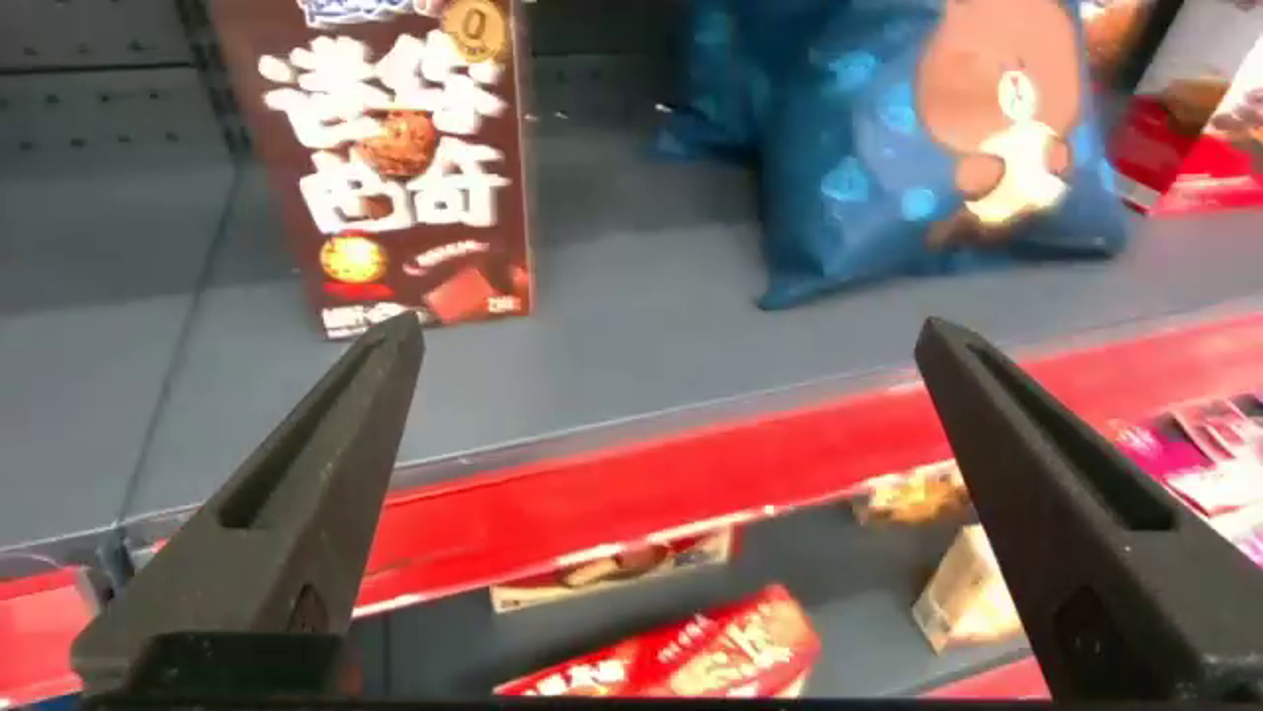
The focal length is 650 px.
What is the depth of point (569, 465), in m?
0.22
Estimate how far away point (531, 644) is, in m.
0.55
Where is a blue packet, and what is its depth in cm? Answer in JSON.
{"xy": [936, 166], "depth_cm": 26.0}
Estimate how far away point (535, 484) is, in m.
0.22
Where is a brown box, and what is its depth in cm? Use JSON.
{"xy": [375, 79], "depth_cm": 20.7}
